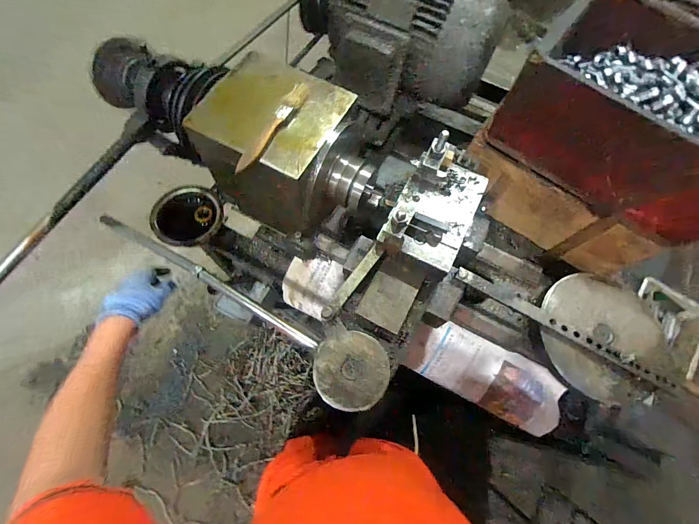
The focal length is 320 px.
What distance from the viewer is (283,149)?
15.82 inches

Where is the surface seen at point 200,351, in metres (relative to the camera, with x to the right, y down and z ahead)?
(-0.586, 0.352, 1.273)

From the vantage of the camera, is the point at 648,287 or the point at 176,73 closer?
the point at 176,73

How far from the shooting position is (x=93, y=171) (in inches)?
19.42

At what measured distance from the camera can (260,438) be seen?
117.4cm

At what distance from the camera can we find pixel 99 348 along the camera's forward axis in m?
0.447

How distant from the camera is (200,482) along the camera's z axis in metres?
1.118

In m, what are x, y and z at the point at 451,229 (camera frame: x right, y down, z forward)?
(0.151, -0.049, 0.479)

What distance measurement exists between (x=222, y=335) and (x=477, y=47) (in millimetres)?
1280

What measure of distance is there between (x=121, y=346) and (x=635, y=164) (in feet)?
2.574

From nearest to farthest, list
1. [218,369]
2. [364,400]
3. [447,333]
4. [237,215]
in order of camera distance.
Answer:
1. [364,400]
2. [447,333]
3. [237,215]
4. [218,369]

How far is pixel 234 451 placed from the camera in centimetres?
115.4

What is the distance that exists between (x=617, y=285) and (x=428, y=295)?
0.301 meters

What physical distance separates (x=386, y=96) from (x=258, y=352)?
1.005m

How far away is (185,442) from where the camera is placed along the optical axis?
115.6 centimetres

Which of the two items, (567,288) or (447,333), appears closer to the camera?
(567,288)

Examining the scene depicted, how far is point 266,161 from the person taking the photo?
0.391 m

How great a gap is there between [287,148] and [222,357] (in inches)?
43.27

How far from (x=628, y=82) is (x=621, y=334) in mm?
391

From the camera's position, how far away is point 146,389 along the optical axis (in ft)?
4.282

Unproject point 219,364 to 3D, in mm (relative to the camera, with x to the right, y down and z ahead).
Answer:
(-510, 402, 1267)

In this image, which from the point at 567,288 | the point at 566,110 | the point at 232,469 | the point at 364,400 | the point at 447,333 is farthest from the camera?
the point at 232,469

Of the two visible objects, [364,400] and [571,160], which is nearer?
[364,400]
